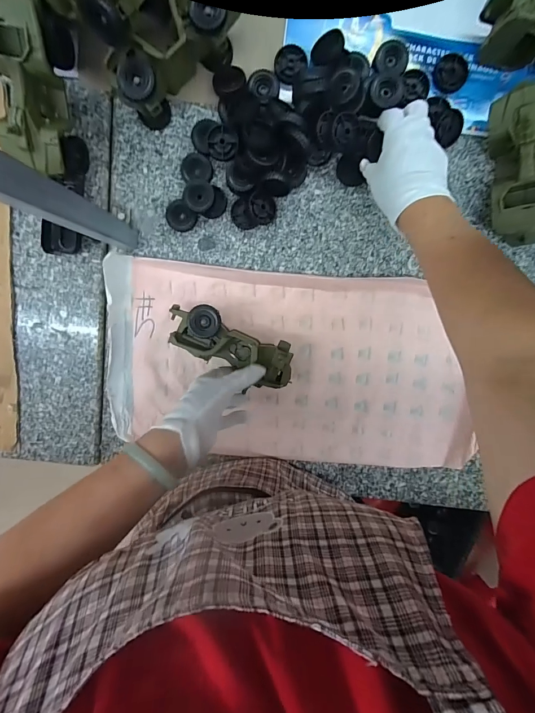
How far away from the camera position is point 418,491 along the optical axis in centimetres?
55.8

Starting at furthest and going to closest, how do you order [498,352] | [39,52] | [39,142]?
[39,142] > [39,52] > [498,352]

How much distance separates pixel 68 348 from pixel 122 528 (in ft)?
1.08

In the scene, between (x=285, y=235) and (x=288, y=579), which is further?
(x=285, y=235)

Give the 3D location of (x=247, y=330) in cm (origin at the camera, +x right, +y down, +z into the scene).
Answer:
(-3.0, -4.0, 51.1)

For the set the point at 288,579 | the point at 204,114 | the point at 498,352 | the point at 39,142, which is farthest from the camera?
the point at 204,114

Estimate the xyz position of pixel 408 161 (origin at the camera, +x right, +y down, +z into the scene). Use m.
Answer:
(0.156, -0.216, 0.372)

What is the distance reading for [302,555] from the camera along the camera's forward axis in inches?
7.60

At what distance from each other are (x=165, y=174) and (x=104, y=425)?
1.308 feet

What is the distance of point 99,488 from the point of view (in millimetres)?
297

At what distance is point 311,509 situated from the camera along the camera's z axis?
23.4 cm

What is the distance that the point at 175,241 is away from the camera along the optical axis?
0.50 m

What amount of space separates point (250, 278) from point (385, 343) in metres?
0.23

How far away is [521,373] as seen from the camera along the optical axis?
0.792ft

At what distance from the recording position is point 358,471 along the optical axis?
1.819 feet

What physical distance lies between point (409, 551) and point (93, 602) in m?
0.18

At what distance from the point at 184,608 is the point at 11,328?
1.776ft

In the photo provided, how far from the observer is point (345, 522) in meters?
0.21

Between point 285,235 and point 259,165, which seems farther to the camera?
point 285,235

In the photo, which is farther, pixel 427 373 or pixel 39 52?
pixel 427 373

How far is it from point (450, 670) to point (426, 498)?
480 millimetres

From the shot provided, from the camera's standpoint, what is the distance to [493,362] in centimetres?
26.3

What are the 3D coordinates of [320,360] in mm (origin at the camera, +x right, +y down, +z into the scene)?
(83, 6, 522)
